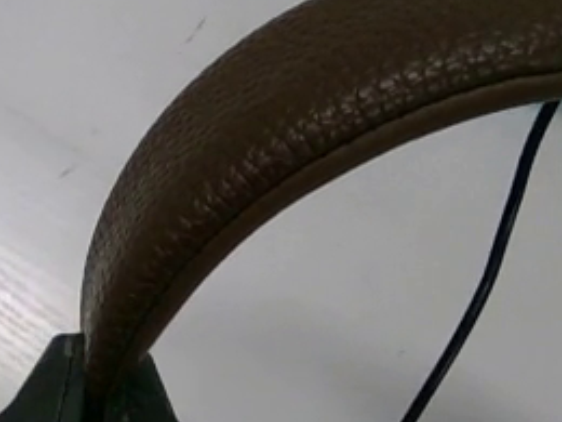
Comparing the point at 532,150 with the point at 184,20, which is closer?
the point at 184,20

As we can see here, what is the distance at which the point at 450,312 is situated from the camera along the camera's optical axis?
1.482 feet

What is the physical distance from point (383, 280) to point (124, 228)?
1.128ft

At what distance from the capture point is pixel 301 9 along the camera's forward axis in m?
0.116

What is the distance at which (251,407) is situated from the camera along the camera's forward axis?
0.414 m

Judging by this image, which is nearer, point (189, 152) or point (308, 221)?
point (189, 152)

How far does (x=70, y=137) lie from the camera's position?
0.421 m

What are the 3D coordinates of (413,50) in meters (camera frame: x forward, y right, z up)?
(0.103, 0.015, 0.018)

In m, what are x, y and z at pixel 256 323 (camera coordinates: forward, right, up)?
(0.424, -0.013, -0.056)

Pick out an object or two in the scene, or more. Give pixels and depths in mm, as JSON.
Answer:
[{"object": "thin dark-brown headband", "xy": [418, 63], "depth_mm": 102}]

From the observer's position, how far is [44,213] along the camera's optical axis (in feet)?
1.343

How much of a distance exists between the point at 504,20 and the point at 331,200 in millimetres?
346

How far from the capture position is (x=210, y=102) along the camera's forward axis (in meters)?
0.112

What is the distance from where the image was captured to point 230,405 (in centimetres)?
41.1

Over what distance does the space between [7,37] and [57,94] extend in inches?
1.54

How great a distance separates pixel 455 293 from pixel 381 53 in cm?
36.4

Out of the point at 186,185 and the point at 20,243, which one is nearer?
the point at 186,185

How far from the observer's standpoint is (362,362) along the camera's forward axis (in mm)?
434
